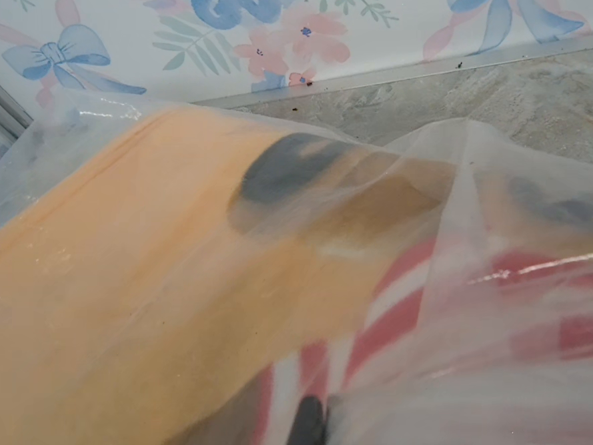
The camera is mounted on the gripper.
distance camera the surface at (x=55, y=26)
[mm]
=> Around 546 mm.
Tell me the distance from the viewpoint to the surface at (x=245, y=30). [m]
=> Around 0.529 m.
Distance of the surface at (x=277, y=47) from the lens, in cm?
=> Around 54.5 cm.
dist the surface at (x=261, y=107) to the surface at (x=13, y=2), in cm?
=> Around 31.0 cm.
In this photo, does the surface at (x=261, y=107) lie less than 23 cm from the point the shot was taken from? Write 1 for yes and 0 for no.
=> 0
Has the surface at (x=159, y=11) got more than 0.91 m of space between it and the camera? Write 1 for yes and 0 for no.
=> 0
